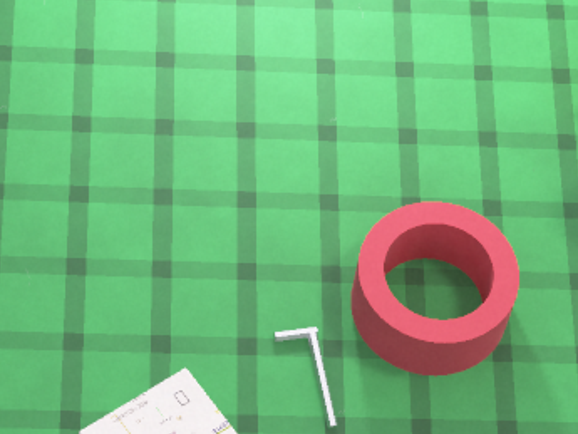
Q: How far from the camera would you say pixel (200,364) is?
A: Approximately 1.52 m.
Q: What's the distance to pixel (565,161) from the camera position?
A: 1.63 m, roughly.
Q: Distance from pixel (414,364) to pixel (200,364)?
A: I'd say 0.15 m.
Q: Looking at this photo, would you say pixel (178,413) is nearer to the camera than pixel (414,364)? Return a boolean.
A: True
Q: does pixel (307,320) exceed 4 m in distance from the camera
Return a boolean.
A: False
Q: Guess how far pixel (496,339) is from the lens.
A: Looks like 1.52 m.
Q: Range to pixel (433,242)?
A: 1.55 m, roughly.
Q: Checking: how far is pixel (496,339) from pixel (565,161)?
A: Looks like 0.17 m.
